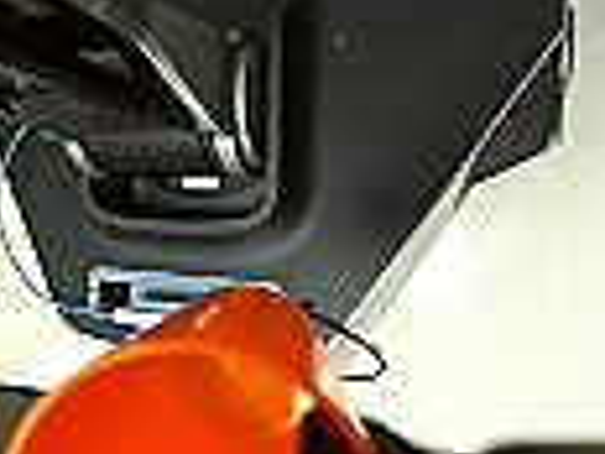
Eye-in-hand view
Q1. Pixel (299,362): more than 9 cm from the lens or not? Reply YES or NO.
A1. YES.

Q2. At what distance from the camera does pixel (560,399) appear? Reply in plain English.
A2. Approximately 69.2 cm.

Q3. distance camera pixel (117,331)
Reply in plain English.
A3. Close to 48.9 cm.

Q4. Depth check: which is nearer the camera, pixel (456,49) or pixel (153,65)? Reply in plain English.
A4. Pixel (153,65), by the look of it.

Q5. camera to pixel (482,122) distance pls
Reply in plain English.
A5. Maybe 39.2 cm.

Q6. how far between pixel (560,399) and pixel (299,362)
Reply in plain English.
A6. 69.1 cm

Q7. Can you tell how far pixel (555,75) is from the camera? Reply in plain English.
A7. Estimated at 39.3 cm.

